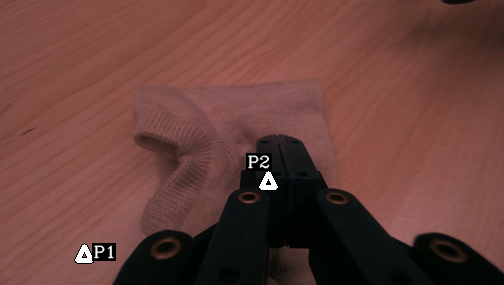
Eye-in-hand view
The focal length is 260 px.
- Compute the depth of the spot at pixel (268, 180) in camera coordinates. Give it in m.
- 0.071 metres.
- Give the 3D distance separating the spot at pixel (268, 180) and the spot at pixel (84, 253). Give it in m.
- 0.078 metres.
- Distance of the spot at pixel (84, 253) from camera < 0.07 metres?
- No.
